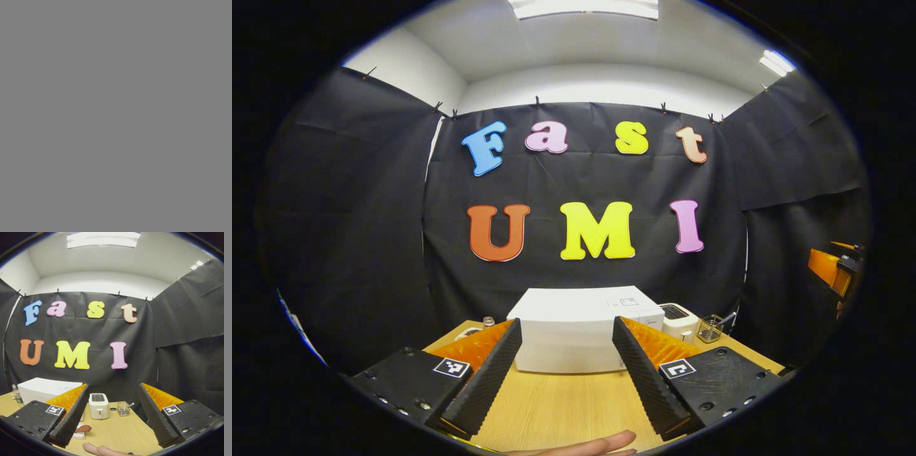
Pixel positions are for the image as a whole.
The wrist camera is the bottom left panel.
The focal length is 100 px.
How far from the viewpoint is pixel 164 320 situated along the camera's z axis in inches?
37.77

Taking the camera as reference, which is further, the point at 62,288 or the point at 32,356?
the point at 62,288

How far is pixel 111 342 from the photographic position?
1057 mm

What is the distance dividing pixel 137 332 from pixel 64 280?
149.0cm

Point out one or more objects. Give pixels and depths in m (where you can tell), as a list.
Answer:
- small wire holder (124, 408)
- microwave oven (44, 389): 0.467 m
- white toaster (98, 406): 0.509 m
- small white dish (79, 434)
- small bottle (17, 397)
- table (122, 431)

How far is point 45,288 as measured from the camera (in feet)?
3.471

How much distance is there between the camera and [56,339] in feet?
3.090

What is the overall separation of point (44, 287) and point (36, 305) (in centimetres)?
51.9

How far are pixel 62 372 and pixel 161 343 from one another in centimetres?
108.7

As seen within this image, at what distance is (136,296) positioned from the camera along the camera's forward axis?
1.297 m

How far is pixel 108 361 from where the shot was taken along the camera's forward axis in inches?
39.16

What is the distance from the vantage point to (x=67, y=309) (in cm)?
103.9

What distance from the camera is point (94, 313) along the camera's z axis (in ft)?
3.617

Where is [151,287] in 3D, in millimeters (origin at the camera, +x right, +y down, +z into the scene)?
(807, -1312, 1609)

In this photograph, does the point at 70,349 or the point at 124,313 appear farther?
the point at 124,313

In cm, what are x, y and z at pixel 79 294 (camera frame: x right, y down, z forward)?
(-42.4, -74.8, 111.6)

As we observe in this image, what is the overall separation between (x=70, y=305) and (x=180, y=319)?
1.222 metres

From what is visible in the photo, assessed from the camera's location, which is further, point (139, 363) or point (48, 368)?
point (139, 363)
